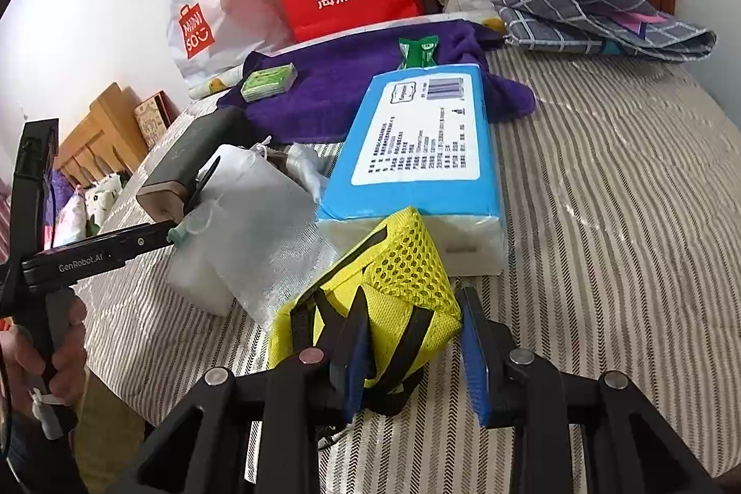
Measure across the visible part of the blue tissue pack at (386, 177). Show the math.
Actual span ≈ 8.7 cm
Endpoints: (327, 184), (496, 167)
Span in the image = sqrt((496 - 327)^2 + (184 - 167)^2) = 170 px
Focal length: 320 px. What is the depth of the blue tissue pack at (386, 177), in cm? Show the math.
Distance = focal length * actual span / span in the image = 320 * 8.7 / 170 = 16.4 cm
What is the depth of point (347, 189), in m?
0.156
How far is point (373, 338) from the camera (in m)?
0.099
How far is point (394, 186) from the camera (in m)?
0.151
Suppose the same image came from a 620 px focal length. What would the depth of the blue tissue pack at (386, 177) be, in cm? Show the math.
Distance = focal length * actual span / span in the image = 620 * 8.7 / 170 = 31.7 cm
